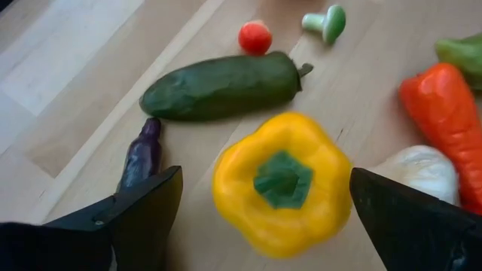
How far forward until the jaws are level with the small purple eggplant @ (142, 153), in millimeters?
58
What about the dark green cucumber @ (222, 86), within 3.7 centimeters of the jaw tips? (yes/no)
no
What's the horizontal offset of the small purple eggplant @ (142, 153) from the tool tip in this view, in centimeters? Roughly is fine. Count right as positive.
-8
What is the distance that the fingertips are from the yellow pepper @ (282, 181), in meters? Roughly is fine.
0.01
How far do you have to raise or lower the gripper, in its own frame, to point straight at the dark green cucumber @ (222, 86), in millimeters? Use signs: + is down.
-30
